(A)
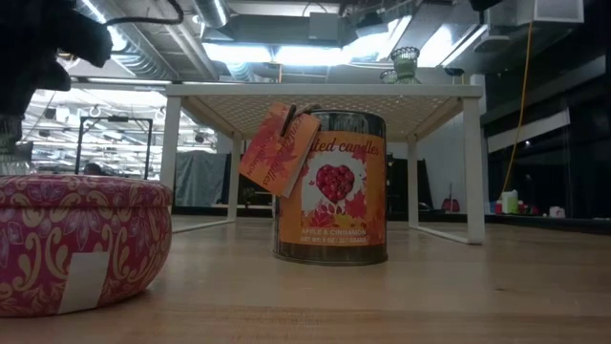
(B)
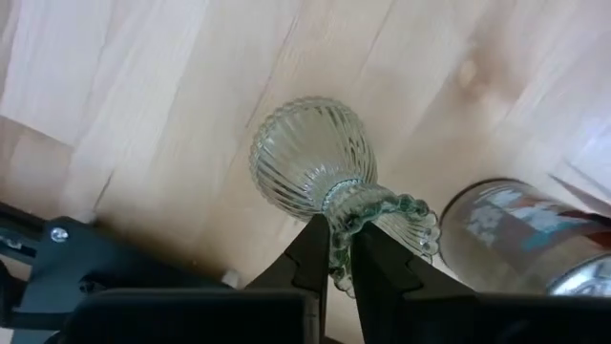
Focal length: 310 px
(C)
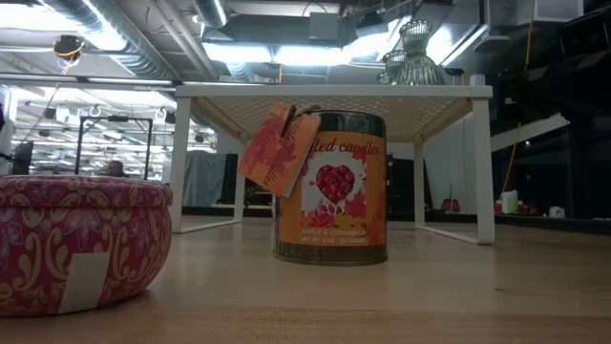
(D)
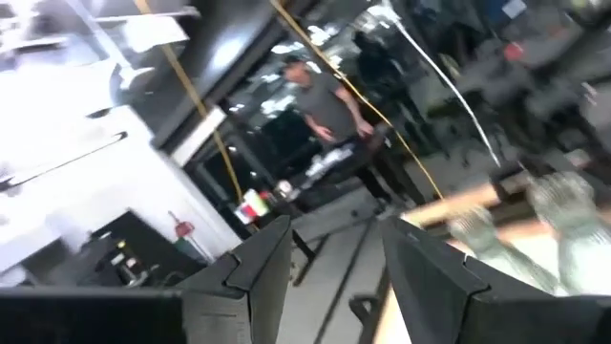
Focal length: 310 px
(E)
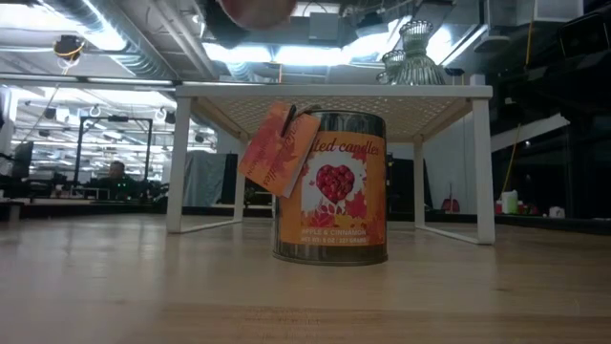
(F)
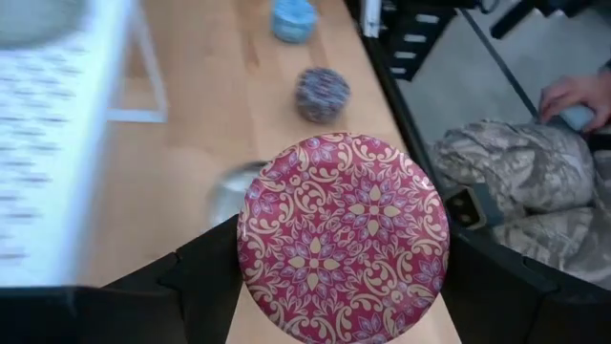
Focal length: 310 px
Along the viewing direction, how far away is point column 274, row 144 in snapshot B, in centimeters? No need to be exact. Maybe 18 centimeters.
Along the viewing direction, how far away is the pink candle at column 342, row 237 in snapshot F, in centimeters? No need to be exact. The depth is 9 centimeters.
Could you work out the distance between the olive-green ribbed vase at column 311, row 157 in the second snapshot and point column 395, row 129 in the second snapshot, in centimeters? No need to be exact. ~6 centimeters
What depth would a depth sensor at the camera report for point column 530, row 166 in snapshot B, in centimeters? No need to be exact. Its depth is about 20 centimeters.
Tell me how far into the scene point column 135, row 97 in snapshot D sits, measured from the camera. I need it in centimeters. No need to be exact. That's 338 centimeters.
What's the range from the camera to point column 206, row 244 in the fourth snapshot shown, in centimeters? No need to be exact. 401 centimeters from the camera.
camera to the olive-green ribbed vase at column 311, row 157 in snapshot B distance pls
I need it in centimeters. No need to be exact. It's 17 centimeters away.
